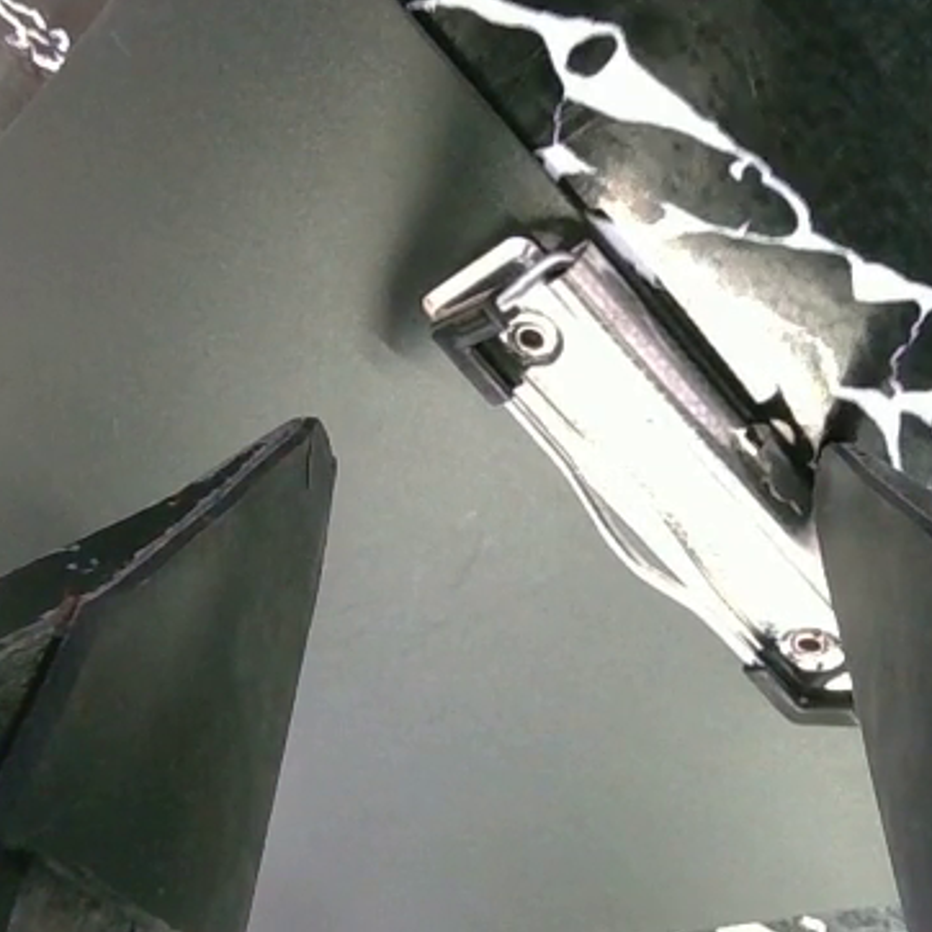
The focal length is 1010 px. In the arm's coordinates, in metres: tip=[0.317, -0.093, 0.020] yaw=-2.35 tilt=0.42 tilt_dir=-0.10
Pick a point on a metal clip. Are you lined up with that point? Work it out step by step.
Metal clip: at (686, 475)
Going straight down, the gripper lands at: (574, 436)
Offset right in the picture ≈ 0.018 m
Offset up in the picture ≈ -0.005 m
Picture right, in the arm's axes = (cos(yaw), sin(yaw)) = (cos(-2.35), sin(-2.35)) = (-0.703, -0.711)
Picture up, in the arm's axes = (-sin(yaw), cos(yaw)) = (0.711, -0.703)
Move = offset right × picture right + offset up × picture up = 0.018 × (-0.703, -0.711) + (-0.005) × (0.711, -0.703) = (-0.016, -0.009) m
Target = tip + move = (0.317, -0.093) + (-0.016, -0.009) = (0.301, -0.102) m
Length of the move = √((-0.016)² + (-0.009)²) = 0.018 m
Lined up (within 0.02 m)? 0.018 < 0.02, so yes
